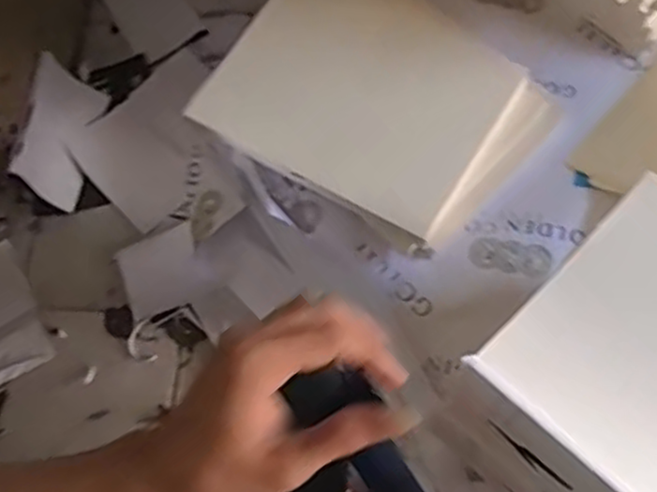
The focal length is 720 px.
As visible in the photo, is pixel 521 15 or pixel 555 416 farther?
pixel 521 15

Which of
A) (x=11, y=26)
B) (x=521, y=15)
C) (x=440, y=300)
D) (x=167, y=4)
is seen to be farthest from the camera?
(x=167, y=4)

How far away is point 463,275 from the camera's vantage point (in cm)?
54.8

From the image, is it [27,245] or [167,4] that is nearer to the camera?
[27,245]

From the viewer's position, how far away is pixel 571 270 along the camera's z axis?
1.224ft

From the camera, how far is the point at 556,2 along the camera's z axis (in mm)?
640

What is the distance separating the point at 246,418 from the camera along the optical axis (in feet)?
1.089

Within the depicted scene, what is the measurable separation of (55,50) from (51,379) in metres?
0.624

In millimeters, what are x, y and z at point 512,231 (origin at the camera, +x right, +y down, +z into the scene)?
(145, -11, 552)

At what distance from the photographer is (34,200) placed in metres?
1.439

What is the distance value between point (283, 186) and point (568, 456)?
1.111ft

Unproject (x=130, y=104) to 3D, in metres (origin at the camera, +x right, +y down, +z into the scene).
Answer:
(-0.383, -0.278, 1.515)

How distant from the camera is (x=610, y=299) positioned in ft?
1.215

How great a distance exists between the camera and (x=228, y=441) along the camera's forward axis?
33.2 centimetres

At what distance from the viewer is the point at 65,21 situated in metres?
1.524

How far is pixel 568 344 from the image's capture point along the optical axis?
1.181 feet

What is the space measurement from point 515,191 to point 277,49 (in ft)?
0.755

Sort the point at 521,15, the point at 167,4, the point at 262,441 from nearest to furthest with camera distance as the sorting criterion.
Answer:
the point at 262,441, the point at 521,15, the point at 167,4

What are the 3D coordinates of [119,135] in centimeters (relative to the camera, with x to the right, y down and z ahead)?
(-40.3, -21.5, 150.5)

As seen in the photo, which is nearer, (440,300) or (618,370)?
(618,370)

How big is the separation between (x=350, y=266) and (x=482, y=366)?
23.2cm

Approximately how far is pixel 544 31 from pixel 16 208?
115.2cm

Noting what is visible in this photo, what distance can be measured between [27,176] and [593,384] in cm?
120.5
